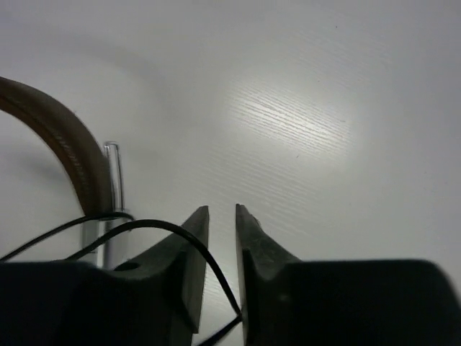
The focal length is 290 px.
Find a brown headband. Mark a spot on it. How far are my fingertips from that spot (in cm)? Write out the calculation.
Where the fingertips would meet: pixel (221, 212), depth: about 14.9 cm
Brown headband: pixel (53, 122), depth: about 12.5 cm
Ahead = object depth - fingertip depth = 12.5 - 14.9 = -2.4 cm
Right of the fingertips: about -7.4 cm
Down from the fingertips: about -4.3 cm
Straight-line distance = sqrt(ahead^2 + right^2 + down^2) = sqrt((-2.4)^2 + (-7.4)^2 + (-4.3)^2) = 8.9 cm
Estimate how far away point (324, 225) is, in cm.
32.2
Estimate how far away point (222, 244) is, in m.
0.314
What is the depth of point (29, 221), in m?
0.298
